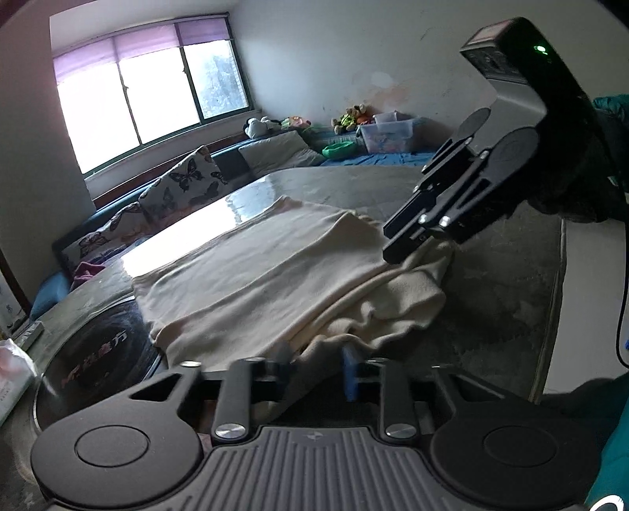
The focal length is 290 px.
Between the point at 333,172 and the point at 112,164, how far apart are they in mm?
2397

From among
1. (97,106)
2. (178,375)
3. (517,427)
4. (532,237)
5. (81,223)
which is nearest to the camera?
(517,427)

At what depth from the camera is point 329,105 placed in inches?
92.68

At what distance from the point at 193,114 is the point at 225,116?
1.211 ft

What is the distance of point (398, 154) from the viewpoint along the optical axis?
6.244 feet

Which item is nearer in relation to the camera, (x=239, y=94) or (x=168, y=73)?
(x=168, y=73)

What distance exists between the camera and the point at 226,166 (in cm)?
205.2

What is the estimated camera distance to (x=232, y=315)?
219 millimetres

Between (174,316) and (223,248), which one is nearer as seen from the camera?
(174,316)

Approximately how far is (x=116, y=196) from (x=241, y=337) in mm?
2255

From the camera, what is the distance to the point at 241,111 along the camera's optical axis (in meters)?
2.838

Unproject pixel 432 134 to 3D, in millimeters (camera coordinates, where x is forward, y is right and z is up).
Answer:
(1932, 892, 1085)

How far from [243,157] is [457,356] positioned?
229.5cm

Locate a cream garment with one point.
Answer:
[267,267]

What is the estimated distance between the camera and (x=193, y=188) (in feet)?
5.859

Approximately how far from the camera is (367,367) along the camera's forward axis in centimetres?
10.4

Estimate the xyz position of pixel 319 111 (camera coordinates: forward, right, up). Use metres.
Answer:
(2.467, 0.032, 1.562)

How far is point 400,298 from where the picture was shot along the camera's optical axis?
0.184 metres
